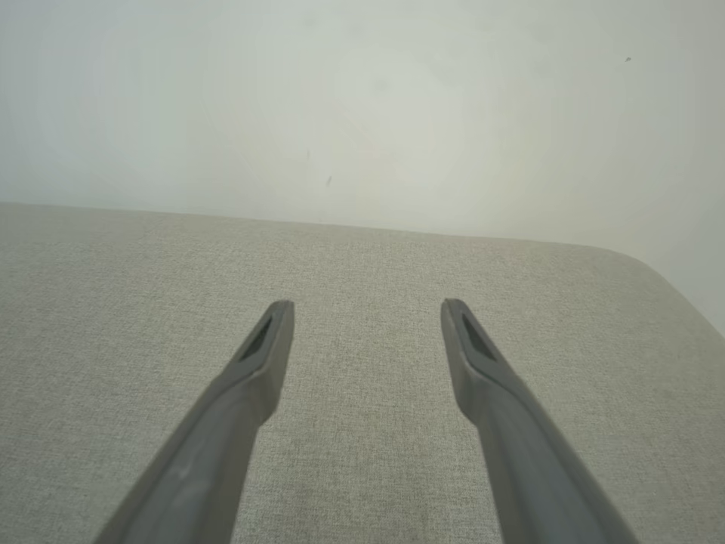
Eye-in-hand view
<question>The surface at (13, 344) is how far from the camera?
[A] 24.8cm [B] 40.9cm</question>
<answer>A</answer>
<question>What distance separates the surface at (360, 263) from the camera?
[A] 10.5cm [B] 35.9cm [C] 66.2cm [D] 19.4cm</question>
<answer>B</answer>
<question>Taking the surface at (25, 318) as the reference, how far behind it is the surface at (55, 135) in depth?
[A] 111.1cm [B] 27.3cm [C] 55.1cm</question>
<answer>B</answer>
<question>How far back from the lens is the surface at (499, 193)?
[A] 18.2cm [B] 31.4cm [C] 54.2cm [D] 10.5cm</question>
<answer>C</answer>
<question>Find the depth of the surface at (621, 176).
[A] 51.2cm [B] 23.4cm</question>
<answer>A</answer>
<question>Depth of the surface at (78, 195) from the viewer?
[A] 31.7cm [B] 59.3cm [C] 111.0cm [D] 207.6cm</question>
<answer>B</answer>
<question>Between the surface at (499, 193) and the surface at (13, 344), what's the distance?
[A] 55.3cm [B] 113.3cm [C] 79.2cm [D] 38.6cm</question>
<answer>A</answer>
